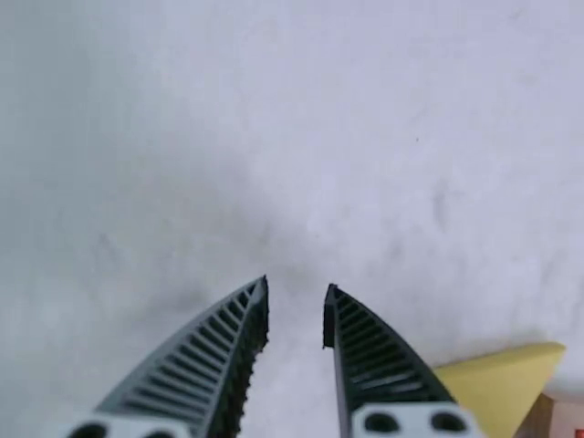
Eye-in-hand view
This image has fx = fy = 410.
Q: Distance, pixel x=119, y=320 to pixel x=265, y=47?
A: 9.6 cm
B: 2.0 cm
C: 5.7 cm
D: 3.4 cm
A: A
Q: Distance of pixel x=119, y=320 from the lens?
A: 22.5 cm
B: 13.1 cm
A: B
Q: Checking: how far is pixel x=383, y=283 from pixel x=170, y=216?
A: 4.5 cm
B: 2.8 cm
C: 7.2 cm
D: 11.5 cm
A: C
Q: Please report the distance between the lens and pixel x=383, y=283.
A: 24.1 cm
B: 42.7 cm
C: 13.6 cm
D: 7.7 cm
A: C
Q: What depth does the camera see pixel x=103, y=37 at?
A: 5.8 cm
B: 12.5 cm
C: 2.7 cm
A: B
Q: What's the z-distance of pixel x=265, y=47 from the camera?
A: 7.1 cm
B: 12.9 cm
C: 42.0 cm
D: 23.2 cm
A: B
